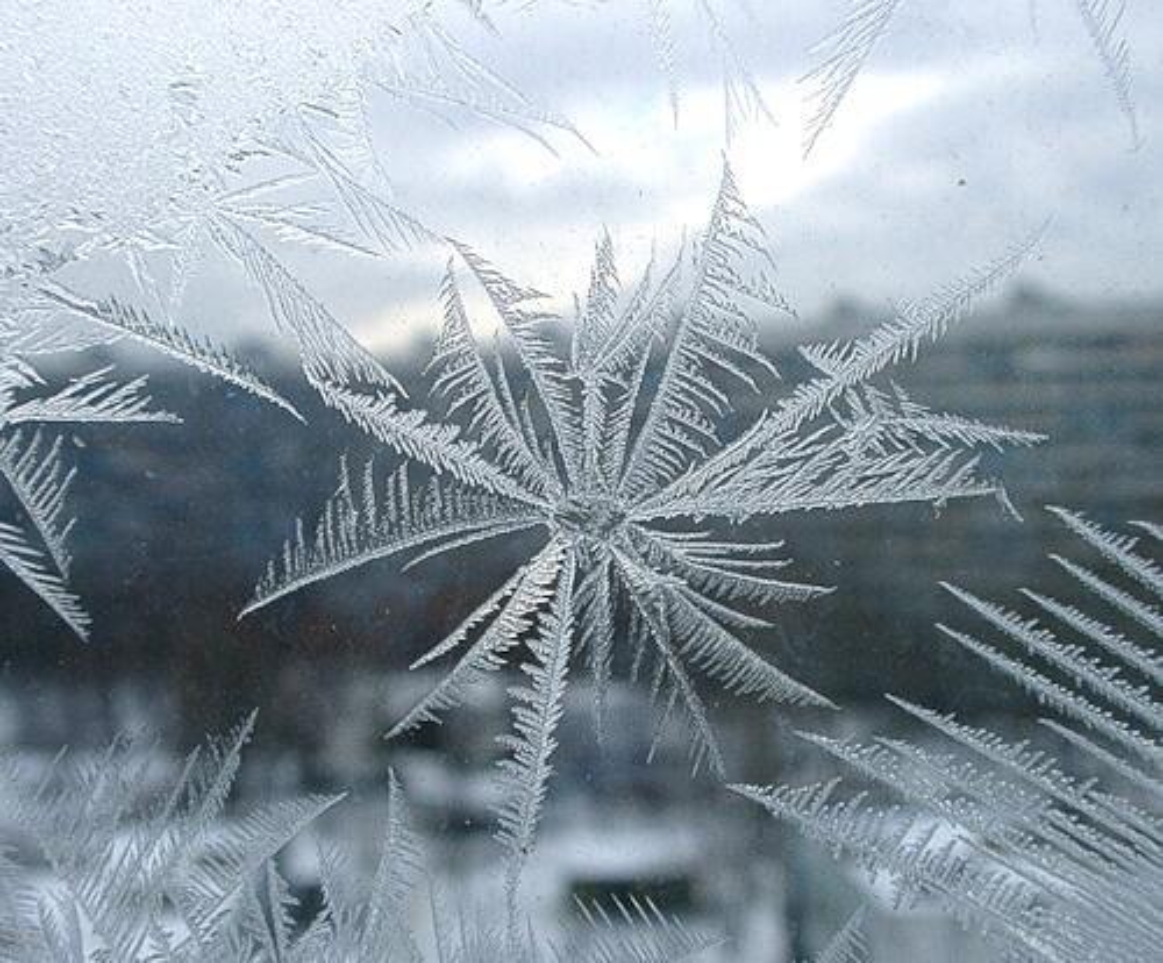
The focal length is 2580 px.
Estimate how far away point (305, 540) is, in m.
0.272
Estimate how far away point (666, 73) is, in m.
0.270
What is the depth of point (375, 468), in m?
0.271
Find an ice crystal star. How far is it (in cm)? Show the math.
Location: (622, 478)
Endpoints: (273, 561), (1026, 436)
Size in the image = √((1026 − 273)² + (561 − 436)²) = 763 px
Physical size ≈ 8.0 cm
Depth = focal length × physical size / size in the image = 2580 × 8.0 / 763 = 27.1 cm
